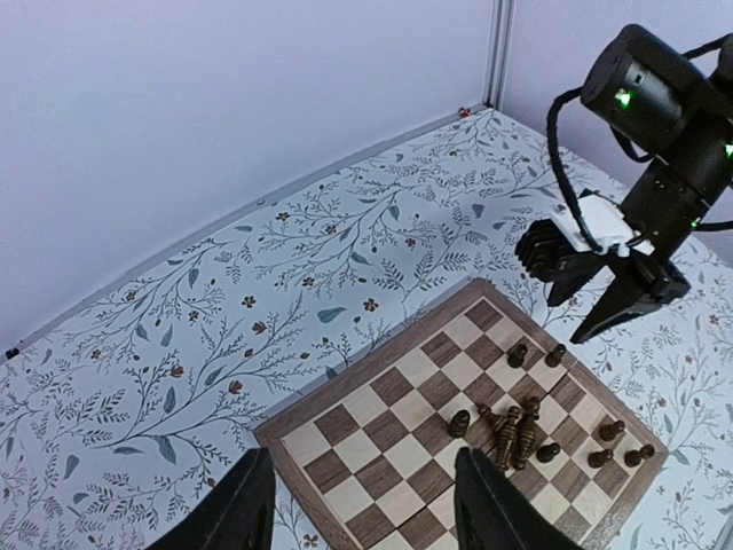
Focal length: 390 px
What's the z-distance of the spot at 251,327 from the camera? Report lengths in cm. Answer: 42.2 centimetres.
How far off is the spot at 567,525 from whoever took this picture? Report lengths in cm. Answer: 24.8 centimetres.
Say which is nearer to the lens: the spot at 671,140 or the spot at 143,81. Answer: The spot at 671,140.
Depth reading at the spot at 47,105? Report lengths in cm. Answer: 30.8 centimetres.
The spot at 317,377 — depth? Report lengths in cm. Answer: 38.1 centimetres.
